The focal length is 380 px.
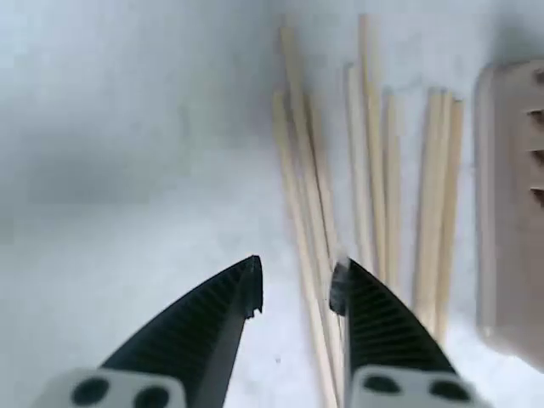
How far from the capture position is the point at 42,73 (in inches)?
6.26

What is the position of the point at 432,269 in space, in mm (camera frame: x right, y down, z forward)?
(77, 33, 194)

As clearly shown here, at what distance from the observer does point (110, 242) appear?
17.0 centimetres

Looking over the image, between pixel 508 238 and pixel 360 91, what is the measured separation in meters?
0.102

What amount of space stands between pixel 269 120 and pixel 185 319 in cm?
10.2

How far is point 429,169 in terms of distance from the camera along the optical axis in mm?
188

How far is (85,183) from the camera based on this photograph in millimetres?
165

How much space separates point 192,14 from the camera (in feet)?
0.543

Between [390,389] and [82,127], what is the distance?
0.154 metres

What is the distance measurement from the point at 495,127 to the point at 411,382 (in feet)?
0.517

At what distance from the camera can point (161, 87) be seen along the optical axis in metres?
0.167

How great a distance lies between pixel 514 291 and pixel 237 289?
0.146 metres

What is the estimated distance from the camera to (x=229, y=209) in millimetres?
177

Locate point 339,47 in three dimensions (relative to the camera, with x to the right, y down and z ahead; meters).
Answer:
(0.027, -0.072, 0.177)

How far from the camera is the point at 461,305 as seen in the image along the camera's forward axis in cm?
19.8

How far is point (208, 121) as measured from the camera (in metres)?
0.171

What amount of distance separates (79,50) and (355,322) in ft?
0.500

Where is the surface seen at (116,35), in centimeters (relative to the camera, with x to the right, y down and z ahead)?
(-6.9, -7.1, 16.2)
